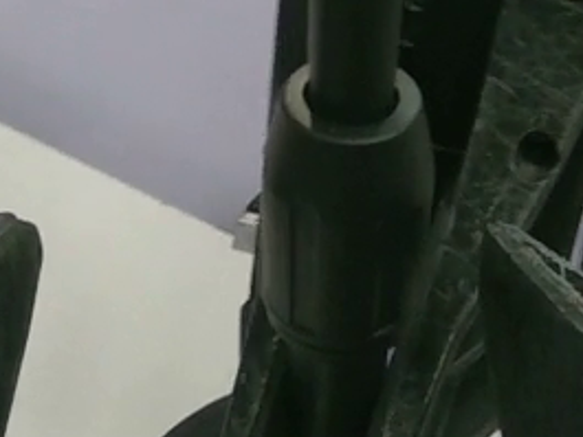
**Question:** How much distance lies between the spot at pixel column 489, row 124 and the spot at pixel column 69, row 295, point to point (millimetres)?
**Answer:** Around 564 millimetres

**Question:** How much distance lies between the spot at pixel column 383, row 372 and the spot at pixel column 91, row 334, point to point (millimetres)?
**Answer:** Around 549 millimetres

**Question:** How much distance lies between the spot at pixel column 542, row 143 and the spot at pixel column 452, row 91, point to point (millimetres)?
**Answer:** Around 28 millimetres

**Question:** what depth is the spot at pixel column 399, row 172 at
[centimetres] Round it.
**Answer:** Around 13 centimetres

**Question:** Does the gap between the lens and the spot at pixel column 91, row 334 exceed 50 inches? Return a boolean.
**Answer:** False

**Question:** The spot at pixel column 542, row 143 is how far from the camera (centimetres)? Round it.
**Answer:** Around 18 centimetres

